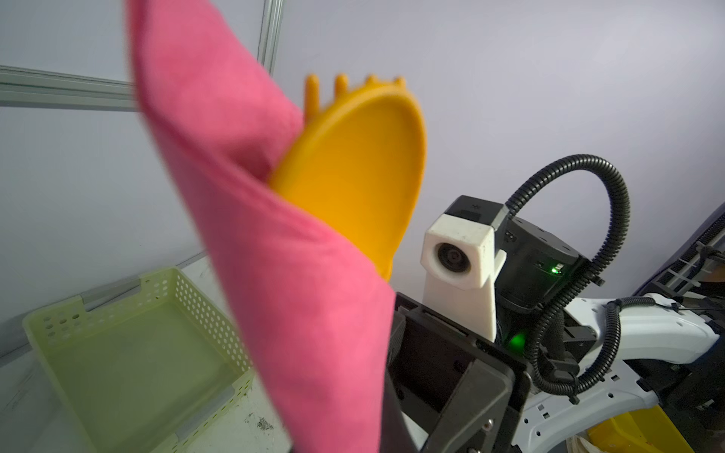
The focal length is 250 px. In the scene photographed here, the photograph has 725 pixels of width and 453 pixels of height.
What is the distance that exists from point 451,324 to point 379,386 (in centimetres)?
12.2

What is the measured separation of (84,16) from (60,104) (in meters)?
0.113

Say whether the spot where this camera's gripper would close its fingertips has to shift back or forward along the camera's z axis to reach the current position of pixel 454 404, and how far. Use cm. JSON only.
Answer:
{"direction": "forward", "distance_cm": 3.2}

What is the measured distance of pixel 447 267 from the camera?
0.147m

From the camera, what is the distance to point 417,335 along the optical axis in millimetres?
171

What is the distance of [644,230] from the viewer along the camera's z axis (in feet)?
1.707

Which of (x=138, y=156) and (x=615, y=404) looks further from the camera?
(x=138, y=156)

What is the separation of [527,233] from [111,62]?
582 millimetres

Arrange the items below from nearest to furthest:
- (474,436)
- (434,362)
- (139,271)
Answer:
(474,436) → (434,362) → (139,271)

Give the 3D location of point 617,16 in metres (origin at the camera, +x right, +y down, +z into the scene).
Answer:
(0.451, -0.333, 0.438)

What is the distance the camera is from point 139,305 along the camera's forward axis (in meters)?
0.502

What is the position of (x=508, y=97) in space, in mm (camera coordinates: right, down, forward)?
(314, -242, 524)

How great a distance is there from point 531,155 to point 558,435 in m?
0.464

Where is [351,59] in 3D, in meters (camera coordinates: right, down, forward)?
(-0.009, -0.357, 0.596)

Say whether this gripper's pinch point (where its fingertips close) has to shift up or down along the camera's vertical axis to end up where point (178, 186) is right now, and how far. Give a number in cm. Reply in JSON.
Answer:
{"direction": "up", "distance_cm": 5.7}

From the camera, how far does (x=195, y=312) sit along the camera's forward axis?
0.522 metres

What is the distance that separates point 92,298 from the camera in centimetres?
43.4

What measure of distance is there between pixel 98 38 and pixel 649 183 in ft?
3.153

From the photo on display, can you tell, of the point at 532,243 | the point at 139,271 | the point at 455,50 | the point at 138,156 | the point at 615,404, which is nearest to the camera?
the point at 532,243

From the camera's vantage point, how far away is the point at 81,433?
339 millimetres

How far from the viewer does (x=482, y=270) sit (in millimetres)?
132

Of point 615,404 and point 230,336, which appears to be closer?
point 615,404

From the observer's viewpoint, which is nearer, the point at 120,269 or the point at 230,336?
the point at 230,336

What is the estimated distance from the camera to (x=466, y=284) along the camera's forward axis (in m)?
0.142

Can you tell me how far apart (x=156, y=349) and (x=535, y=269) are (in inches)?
23.74

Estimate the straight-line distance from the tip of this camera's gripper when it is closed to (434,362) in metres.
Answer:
0.095

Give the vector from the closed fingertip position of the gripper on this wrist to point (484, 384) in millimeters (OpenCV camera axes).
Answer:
(68, 28, 39)
